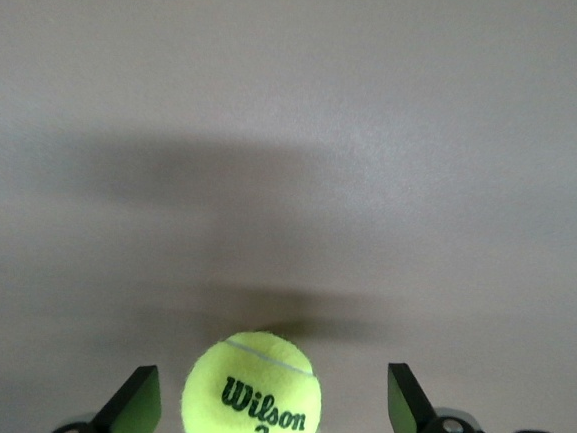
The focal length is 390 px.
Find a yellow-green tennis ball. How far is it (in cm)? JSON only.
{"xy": [251, 398], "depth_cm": 16.4}
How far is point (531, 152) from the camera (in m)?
0.207
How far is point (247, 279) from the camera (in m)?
0.210
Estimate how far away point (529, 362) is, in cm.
22.6
